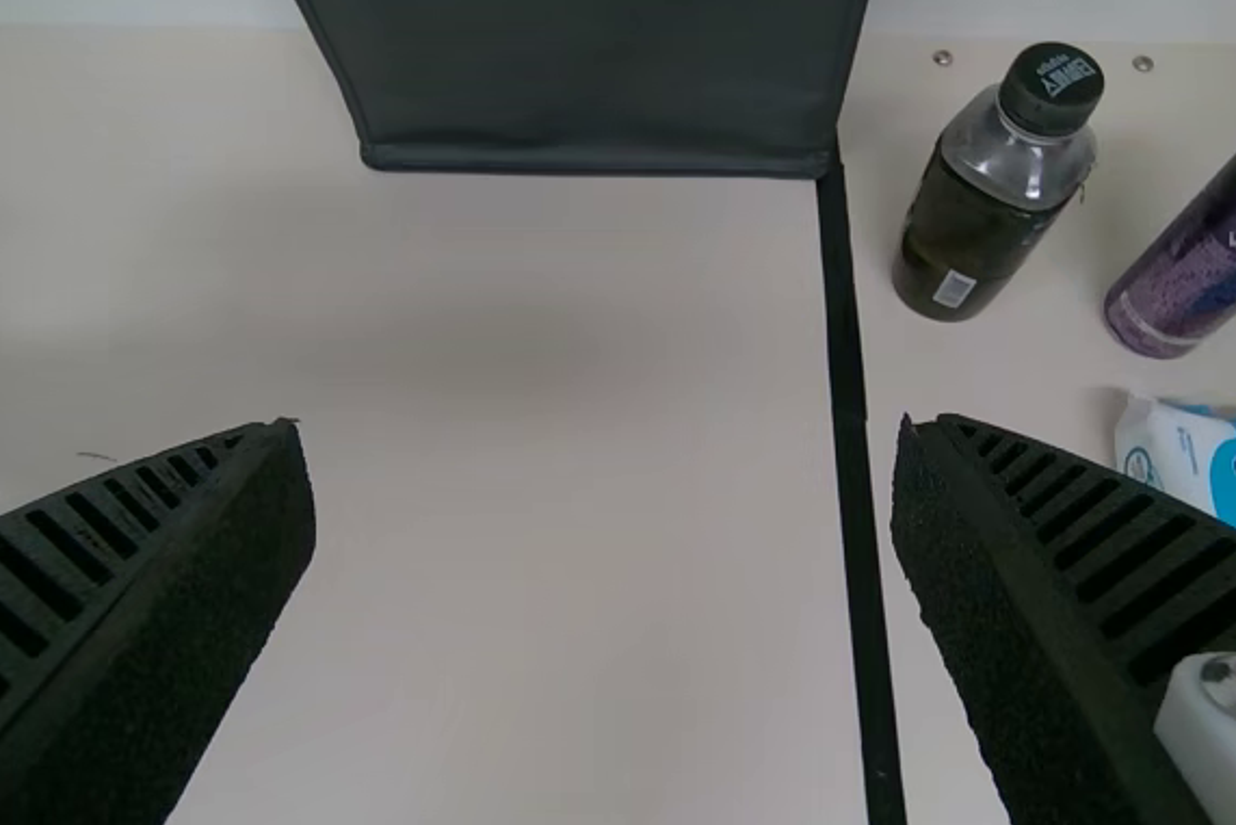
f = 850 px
### If an object sitting exactly at the photo's centre swapped places with the black strip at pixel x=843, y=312, which way would the black strip move, left or right?
left

### In a y-up frame laid over the photo, is the y component of the offset vector from the black strip toward the dark bottle at pixel x=1011, y=161 negative or positive?
positive

### Of the two upright gridlines in a rule-of-thirds overlay, which one, right or left, is closer to the black strip?
right

